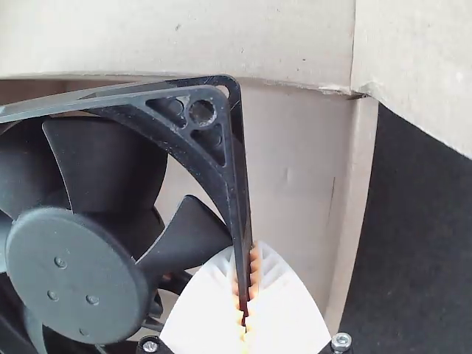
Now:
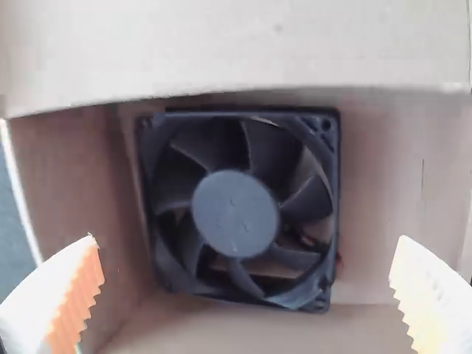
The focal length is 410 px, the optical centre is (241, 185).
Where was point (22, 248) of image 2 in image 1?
out of view
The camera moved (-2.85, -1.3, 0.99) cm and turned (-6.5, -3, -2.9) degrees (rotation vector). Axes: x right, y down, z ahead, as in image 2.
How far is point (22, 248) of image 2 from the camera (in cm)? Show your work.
Match in image 1: out of view, so can't triangulate
Depth: about 29.2 cm
